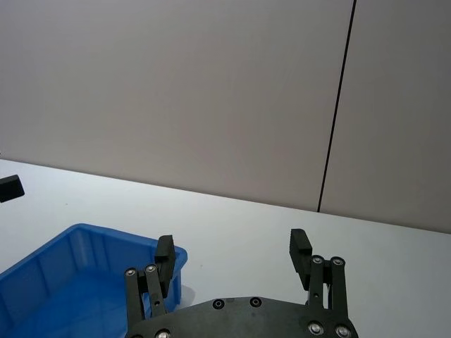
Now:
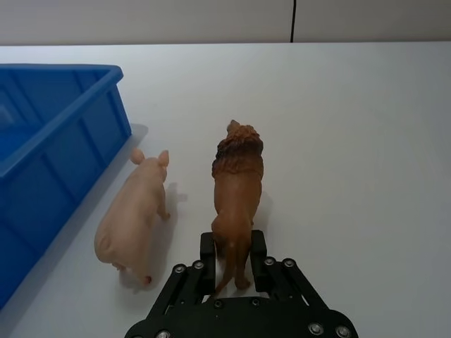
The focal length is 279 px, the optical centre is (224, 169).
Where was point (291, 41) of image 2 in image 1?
[318, 210]
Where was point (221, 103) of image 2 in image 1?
[257, 274]
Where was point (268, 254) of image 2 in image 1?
out of view
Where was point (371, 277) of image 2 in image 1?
out of view
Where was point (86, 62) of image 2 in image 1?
[146, 204]
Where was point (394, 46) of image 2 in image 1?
[408, 230]
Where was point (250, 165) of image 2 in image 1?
out of view
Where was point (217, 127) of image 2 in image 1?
hidden
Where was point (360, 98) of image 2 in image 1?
[378, 290]
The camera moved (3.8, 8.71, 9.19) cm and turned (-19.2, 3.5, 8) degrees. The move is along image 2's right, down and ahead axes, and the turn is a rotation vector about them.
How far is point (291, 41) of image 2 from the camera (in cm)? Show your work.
Match in image 1: (318, 210)
Lens distortion: small
Without the rotation = (318, 210) rotated by (19.2, -3.5, -8) degrees = (299, 104)
Disparity in y = 104 - 41 = 63 px
Pixels from centre = 104 - 169 = -65 px
Depth = (focal length * move down - pixels from centre * move ahead) / disparity = (279 * 8.71 - (-65) * 9.19) / 63 = (2430.09 - (-597.35)) / 63 = 3027.44 / 63 = 48.1 cm
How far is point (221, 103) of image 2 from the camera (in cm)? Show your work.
Match in image 1: (257, 274)
Lens distortion: small
Without the rotation = (257, 274) rotated by (19.2, -3.5, -8) degrees = (245, 172)
Disparity in y = 172 - 103 = 69 px
Pixels from centre = 172 - 169 = 3 px
Depth = (focal length * move down - pixels from centre * move ahead) / disparity = (279 * 8.71 - 3 * 9.19) / 69 = (2430.09 - 27.57) / 69 = 2402.52 / 69 = 34.8 cm
